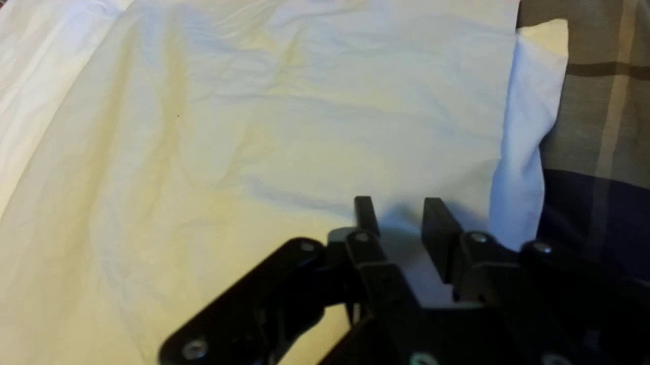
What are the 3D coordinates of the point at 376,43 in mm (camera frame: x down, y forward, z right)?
(-105, 278, 36)

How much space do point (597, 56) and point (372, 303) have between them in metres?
0.292

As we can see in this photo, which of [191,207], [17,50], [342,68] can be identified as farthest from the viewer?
[17,50]

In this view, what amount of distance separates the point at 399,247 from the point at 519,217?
88mm

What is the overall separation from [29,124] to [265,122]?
272 mm

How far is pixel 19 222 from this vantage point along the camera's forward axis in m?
0.311

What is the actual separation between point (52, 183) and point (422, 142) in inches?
11.93

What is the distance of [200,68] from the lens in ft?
0.955

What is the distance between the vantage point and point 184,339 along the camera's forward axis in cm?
8.3

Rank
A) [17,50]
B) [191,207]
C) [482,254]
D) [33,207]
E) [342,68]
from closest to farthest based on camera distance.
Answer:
[482,254]
[191,207]
[342,68]
[33,207]
[17,50]

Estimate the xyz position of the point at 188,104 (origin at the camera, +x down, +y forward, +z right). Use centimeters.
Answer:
(-5.8, 27.1, -10.1)

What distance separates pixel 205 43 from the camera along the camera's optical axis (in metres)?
0.314

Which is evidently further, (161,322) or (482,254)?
(161,322)

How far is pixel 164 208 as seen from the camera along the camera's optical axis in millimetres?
236

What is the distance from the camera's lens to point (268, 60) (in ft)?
0.926

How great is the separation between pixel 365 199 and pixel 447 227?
3.8 centimetres

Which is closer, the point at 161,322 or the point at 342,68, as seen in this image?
the point at 161,322

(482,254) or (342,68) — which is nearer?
(482,254)

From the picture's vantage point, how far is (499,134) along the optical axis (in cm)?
22.5

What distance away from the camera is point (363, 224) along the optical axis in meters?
0.140

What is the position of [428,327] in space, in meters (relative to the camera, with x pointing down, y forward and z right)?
(0.030, 0.078, 0.021)

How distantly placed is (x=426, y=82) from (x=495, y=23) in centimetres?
9.9

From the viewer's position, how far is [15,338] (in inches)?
10.32
